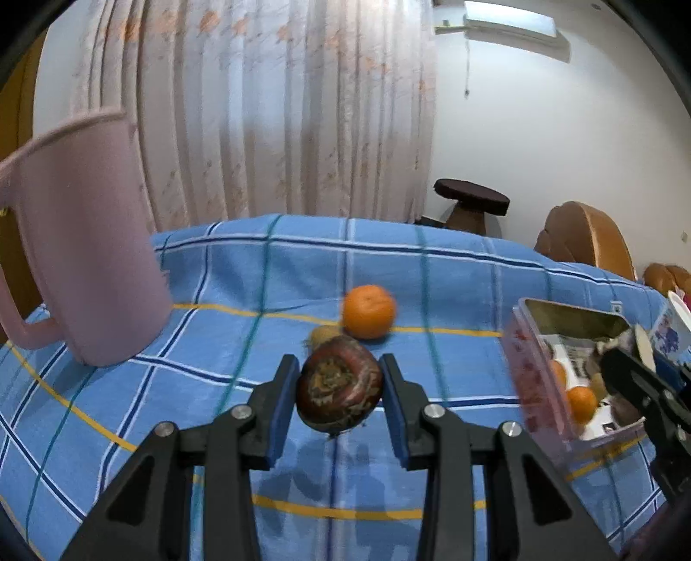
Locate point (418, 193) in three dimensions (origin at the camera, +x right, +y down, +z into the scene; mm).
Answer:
(716, -908, 2155)

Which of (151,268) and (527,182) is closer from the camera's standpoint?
(151,268)

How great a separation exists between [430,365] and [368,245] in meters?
0.128

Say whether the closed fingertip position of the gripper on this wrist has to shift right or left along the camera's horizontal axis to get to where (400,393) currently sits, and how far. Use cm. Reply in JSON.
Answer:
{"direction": "right", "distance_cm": 2.3}

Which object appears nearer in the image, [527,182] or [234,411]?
[234,411]

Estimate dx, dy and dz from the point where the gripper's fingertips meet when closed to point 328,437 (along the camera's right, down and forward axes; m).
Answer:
(-0.006, 0.056, 0.020)

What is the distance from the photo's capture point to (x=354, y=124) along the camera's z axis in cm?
118.9

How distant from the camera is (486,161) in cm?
184.6

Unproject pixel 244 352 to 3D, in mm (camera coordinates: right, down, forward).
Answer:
(-76, 47, 204)

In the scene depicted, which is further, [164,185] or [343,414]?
[164,185]

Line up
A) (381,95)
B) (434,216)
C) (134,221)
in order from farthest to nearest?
(434,216), (381,95), (134,221)

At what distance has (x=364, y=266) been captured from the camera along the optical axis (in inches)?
9.87

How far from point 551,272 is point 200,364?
37.1 centimetres

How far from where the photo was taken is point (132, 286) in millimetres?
179

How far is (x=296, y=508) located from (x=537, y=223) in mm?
2624

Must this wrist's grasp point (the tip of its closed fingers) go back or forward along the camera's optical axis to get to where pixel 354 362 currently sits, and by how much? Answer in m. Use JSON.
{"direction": "back", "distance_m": 0.026}

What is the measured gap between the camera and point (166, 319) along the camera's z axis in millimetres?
228

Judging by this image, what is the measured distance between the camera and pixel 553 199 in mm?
1620

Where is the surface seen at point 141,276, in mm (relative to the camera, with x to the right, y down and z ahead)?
(-177, -17, 190)

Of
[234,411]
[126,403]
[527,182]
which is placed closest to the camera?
[234,411]

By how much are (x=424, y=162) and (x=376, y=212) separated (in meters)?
0.809

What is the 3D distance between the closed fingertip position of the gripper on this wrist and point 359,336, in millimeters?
86

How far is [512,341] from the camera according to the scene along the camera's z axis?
19.9 cm

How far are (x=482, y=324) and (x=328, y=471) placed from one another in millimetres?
198

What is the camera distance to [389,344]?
220 millimetres

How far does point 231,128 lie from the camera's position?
2.495ft

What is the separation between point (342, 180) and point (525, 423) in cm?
135.2
